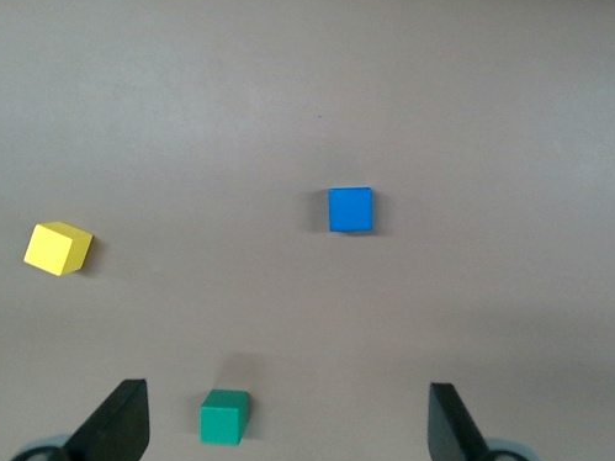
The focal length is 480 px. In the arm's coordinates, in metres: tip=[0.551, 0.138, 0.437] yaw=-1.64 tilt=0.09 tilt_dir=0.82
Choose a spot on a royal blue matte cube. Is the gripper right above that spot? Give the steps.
Royal blue matte cube: at (350, 201)
Going straight down, the gripper lands at: (337, 247)
Offset right in the picture: about 0.018 m
Offset up in the picture: about 0.059 m
Picture right, in the arm's axes = (cos(yaw), sin(yaw)) = (cos(-1.64), sin(-1.64)) = (-0.069, -0.998)
Picture up, in the arm's axes = (-sin(yaw), cos(yaw)) = (0.998, -0.069)
Move = offset right * picture right + offset up * picture up = 0.018 * (-0.069, -0.998) + 0.059 * (0.998, -0.069) = (0.058, -0.022) m
New position = tip + move = (0.551, 0.138) + (0.058, -0.022) = (0.609, 0.116) m
Length of the move = sqrt(0.058^2 + (-0.022)^2) = 0.062 m
Lined up (within 0.02 m)? 0.062 >= 0.02, so no
